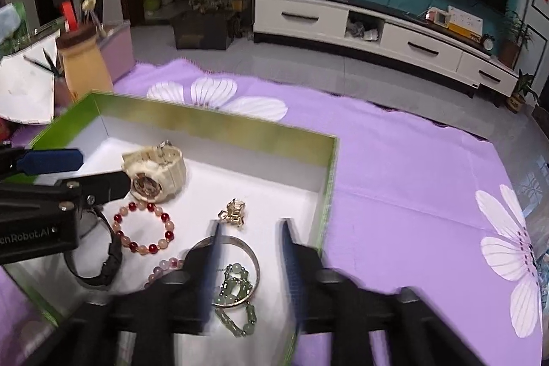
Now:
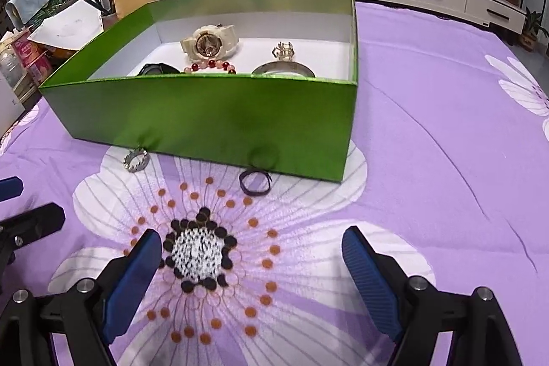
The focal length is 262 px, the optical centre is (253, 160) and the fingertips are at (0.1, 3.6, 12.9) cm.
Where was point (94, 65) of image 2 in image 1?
[28, 181]
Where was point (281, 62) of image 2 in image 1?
[223, 237]
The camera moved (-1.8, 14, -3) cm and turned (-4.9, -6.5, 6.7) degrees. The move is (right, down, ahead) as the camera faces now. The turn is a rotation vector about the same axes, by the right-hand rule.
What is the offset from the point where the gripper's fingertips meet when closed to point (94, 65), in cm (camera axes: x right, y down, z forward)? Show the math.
Match in image 1: (28, 181)
Lens distortion: too large to triangulate
Estimated depth: about 24.9 cm
Right of the camera: about -18.4 cm
Down from the camera: about -11.1 cm
From the fingertips = (right, down, depth) - fingertips = (-18.4, -11.1, 24.9) - (0.1, 3.6, 12.9) = (-18.5, -14.7, 12.0) cm
If I closed now, would that point be between the fingertips? no
